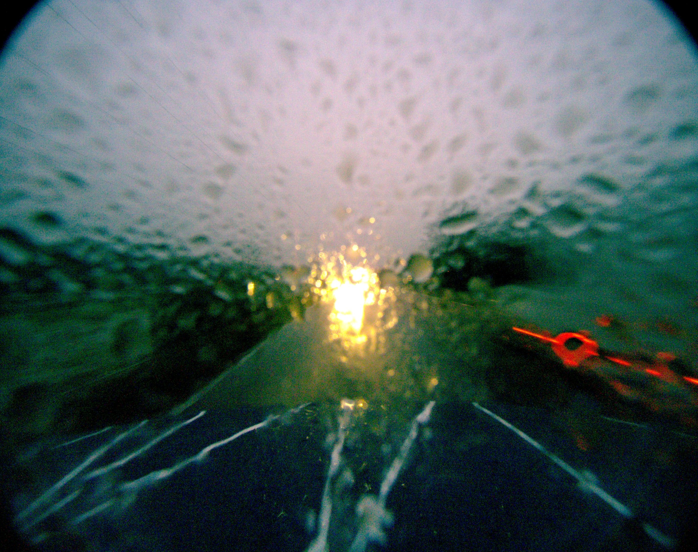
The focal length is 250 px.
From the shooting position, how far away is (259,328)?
7579mm

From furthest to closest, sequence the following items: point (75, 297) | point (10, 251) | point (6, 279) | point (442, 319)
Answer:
point (10, 251)
point (6, 279)
point (75, 297)
point (442, 319)

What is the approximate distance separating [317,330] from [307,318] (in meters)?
2.20

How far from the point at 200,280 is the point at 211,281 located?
79cm

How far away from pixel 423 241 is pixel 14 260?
12566cm

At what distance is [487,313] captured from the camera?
9881 mm

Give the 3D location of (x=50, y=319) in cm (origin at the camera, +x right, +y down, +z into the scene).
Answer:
(-3790, 513, 3099)

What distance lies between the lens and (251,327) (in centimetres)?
745

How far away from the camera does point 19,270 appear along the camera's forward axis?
7855 cm

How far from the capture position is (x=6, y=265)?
70.1 m

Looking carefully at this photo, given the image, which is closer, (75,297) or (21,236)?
(75,297)

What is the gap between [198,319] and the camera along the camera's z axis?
9675mm

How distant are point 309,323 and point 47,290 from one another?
11842 cm

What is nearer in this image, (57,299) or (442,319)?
(442,319)

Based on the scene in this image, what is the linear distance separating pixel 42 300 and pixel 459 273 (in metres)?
81.1

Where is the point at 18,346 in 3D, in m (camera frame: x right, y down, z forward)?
(-25.72, 5.24, 19.00)

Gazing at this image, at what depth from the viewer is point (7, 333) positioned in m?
23.1

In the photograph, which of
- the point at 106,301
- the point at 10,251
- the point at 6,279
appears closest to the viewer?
the point at 106,301

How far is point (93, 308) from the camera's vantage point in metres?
40.7

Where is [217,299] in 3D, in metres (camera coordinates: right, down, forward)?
(-5.69, 0.87, 10.53)

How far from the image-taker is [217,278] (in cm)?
1114

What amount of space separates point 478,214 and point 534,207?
14442 mm

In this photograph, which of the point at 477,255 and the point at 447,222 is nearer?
the point at 477,255
